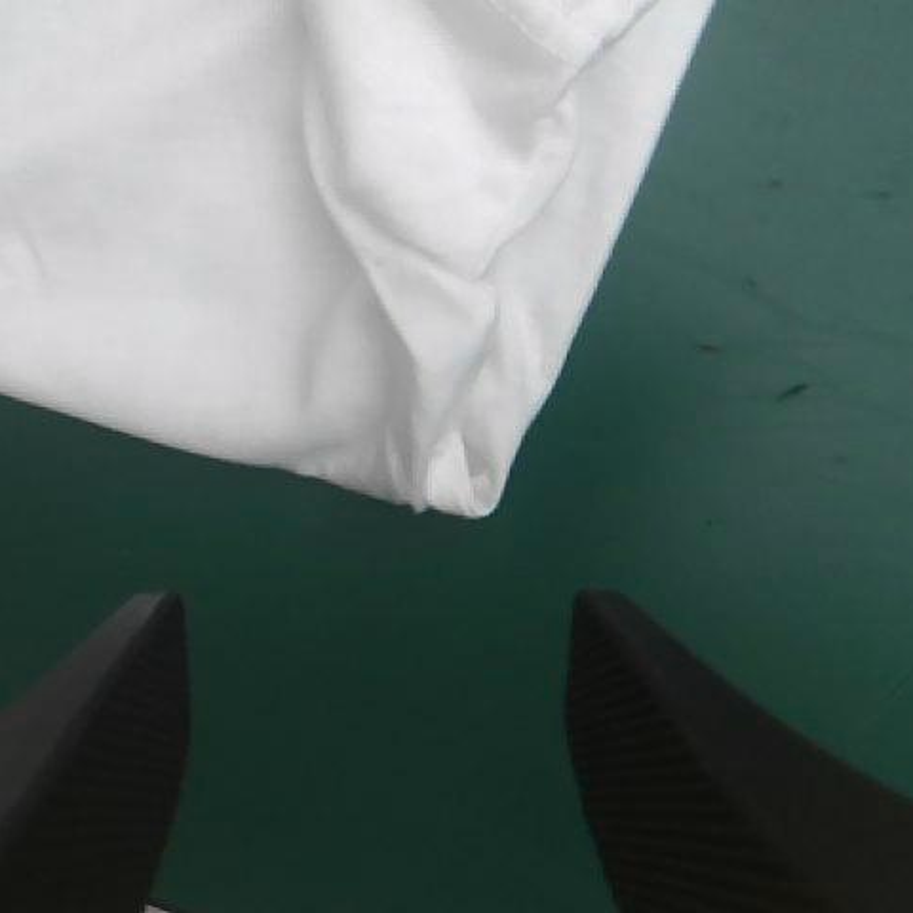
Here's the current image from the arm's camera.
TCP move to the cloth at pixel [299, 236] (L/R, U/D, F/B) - 1cm to the left, 4cm up, 10cm forward
